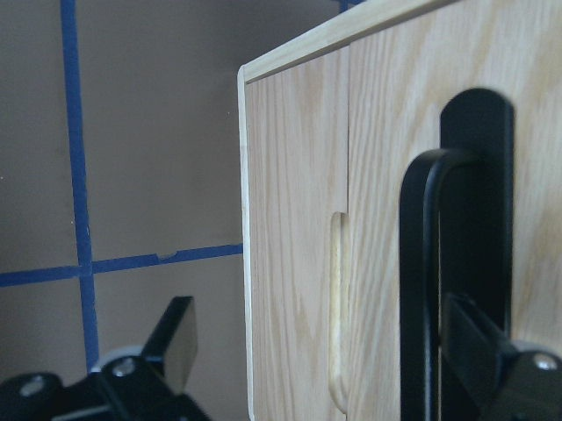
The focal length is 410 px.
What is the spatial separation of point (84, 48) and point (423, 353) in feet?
0.988

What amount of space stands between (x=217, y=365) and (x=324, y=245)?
19.9cm

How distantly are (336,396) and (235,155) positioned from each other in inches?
8.31

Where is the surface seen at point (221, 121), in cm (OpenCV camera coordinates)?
(-5.7, -7.5, 35.3)

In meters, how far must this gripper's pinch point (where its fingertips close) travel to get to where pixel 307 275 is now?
0.113

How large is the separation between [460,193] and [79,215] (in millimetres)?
271

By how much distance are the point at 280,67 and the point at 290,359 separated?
213 millimetres

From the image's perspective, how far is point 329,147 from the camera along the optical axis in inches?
9.31

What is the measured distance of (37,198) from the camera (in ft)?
0.972

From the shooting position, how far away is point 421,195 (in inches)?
5.45

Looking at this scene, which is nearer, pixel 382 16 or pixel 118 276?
pixel 382 16

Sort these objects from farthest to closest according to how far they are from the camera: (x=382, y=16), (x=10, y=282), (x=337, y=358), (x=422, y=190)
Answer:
1. (x=10, y=282)
2. (x=337, y=358)
3. (x=382, y=16)
4. (x=422, y=190)

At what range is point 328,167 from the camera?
23.9 cm

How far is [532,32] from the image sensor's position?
0.449 feet

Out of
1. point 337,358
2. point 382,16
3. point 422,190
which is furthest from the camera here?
point 337,358

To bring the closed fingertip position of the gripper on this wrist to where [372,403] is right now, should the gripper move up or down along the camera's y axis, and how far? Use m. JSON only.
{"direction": "down", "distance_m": 0.066}

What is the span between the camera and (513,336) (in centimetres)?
15.0

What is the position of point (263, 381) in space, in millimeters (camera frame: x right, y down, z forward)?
(-21, 149, 356)

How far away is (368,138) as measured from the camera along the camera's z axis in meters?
0.207

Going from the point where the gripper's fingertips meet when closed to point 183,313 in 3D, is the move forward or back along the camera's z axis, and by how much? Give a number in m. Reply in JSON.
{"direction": "back", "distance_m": 0.029}

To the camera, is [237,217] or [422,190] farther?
[237,217]

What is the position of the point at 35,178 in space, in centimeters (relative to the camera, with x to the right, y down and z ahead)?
(-18.1, -2.2, 29.4)

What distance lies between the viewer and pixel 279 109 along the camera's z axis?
29.0 centimetres

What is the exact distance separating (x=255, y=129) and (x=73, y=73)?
0.138 m

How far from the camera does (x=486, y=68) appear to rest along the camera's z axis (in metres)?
0.152

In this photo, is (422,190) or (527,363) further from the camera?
(422,190)

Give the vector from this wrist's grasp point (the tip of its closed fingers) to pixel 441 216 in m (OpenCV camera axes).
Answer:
(0.049, -0.036, 0.002)
